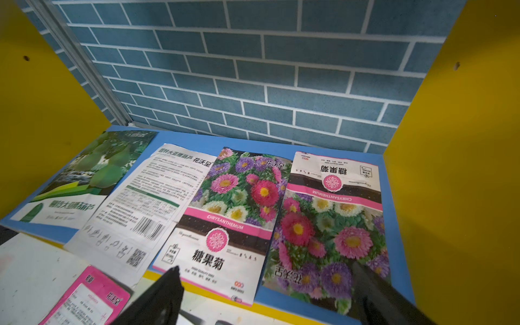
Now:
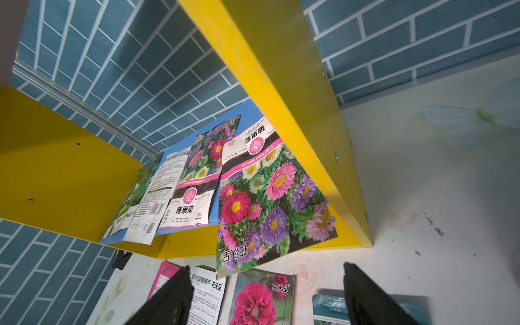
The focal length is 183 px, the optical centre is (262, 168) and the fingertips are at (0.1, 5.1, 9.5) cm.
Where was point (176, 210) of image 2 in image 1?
[193, 254]
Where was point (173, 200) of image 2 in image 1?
[186, 231]
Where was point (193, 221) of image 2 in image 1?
[228, 290]
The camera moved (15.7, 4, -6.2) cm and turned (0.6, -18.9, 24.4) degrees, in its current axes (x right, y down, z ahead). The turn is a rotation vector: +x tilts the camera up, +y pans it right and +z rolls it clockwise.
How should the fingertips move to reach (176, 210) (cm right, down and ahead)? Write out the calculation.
Match in image 1: (193, 254)
Lens distortion: small
With the camera's turn undone = (193, 254) rotated by (-0.6, 18.9, -24.4) degrees = (294, 261)
Disparity in x = 294 − 176 = 118 px
Pixels from centre = 294 − 262 = 32 px
Depth = (focal length × move right − pixels from centre × move ahead) / disparity = (183 × 15.7 − 32 × (-6.2)) / 118 = (2873.1 − (-198.4)) / 118 = 3071.5 / 118 = 26.0 cm
Right of the camera ≈ -12.2 cm
Down from the camera ≈ 5.6 cm
Offset = (right, down, depth) − fingertips = (-12.2, 5.6, 26.0) − (0.1, 5.1, 9.5) = (-12.3, 0.5, 16.5) cm
Is that point where the fingertips would close? no
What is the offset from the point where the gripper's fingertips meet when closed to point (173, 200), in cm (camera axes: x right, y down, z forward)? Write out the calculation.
Match in image 1: (186, 231)
Lens distortion: small
With the camera's turn undone = (186, 231) rotated by (-0.6, 18.9, -24.4) degrees = (279, 242)
Disparity in x = 279 − 173 = 106 px
Pixels from centre = 279 − 262 = 17 px
Depth = (focal length × move right − pixels from centre × move ahead) / disparity = (183 × 15.7 − 17 × (-6.2)) / 106 = (2873.1 − (-105.4)) / 106 = 2978.5 / 106 = 28.1 cm
Right of the camera ≈ -13.7 cm
Down from the camera ≈ 4.5 cm
Offset = (right, down, depth) − fingertips = (-13.7, 4.5, 28.1) − (0.1, 5.1, 9.5) = (-13.8, -0.6, 18.6) cm
Is that point where the fingertips would close? no
